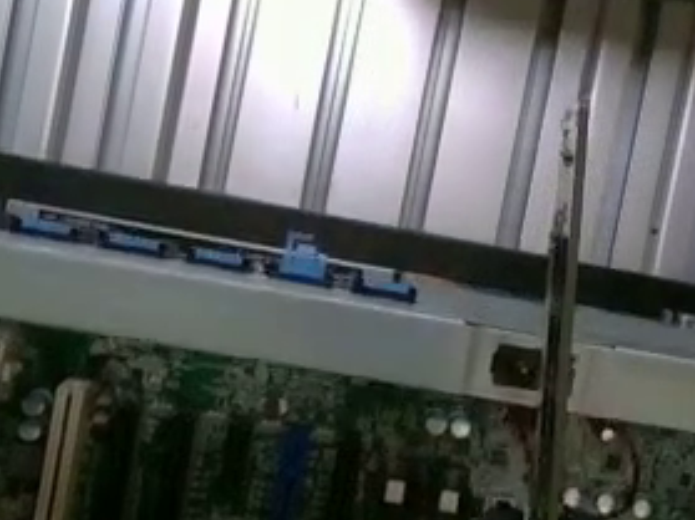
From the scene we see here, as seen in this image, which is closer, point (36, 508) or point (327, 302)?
point (327, 302)

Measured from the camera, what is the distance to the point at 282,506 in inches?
14.73

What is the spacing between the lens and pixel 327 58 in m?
0.385

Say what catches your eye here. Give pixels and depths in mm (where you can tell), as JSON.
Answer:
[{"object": "motherboard", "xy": [282, 508], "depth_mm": 374}, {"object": "ram", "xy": [564, 282]}]

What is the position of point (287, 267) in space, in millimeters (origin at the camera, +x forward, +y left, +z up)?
(250, 14, -2)

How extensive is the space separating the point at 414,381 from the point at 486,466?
16.8cm

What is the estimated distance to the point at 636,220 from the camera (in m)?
0.390

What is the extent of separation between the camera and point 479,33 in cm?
38.7

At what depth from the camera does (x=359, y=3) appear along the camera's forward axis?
38.4cm

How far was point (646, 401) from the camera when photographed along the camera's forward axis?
0.732ft

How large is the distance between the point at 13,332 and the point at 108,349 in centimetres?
3.3

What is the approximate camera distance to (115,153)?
381 mm

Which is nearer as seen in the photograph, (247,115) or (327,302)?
(327,302)

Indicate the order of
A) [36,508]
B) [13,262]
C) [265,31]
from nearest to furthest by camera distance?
[13,262]
[36,508]
[265,31]

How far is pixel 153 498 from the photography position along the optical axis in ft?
1.225

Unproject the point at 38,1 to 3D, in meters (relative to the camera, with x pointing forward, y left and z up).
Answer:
(0.379, 0.114, 0.096)

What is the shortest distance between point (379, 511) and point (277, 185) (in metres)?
0.131

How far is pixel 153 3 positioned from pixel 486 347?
223mm
